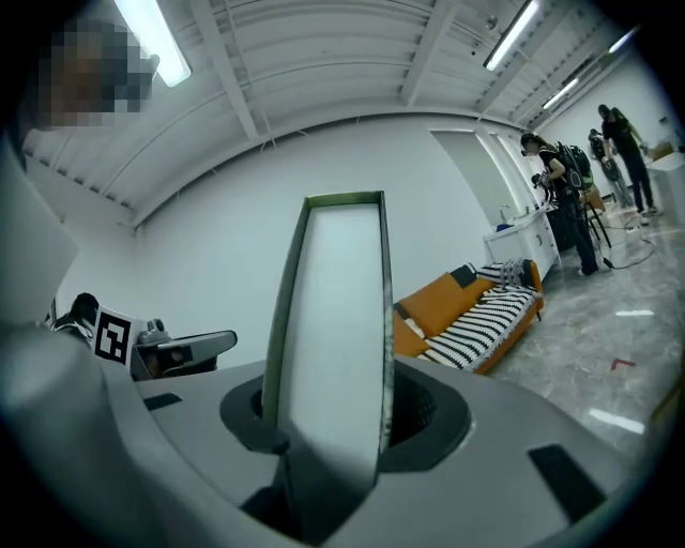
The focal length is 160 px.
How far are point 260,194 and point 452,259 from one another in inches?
78.56

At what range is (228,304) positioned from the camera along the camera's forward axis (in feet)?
4.104

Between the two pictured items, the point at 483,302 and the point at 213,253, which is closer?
the point at 483,302

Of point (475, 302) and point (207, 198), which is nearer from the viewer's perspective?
point (475, 302)

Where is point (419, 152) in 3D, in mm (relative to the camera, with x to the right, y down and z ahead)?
(898, -1449, 1587)

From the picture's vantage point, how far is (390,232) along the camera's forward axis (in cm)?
142.0

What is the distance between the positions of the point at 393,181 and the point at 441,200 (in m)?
0.570

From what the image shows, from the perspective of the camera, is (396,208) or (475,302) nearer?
(475,302)

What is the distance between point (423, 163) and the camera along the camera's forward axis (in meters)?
1.567

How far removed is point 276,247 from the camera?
1.338 meters

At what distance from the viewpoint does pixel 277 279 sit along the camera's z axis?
130.4 centimetres

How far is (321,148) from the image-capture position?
1.499 m

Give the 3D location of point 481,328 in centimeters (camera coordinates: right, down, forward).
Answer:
(84.5, 34.4, 79.8)

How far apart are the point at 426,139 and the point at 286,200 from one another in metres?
1.961

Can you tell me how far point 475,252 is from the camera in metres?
1.472

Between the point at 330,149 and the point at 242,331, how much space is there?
6.585 ft

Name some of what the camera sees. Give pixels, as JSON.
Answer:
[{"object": "book", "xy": [333, 320]}]

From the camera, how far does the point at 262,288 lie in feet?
4.230
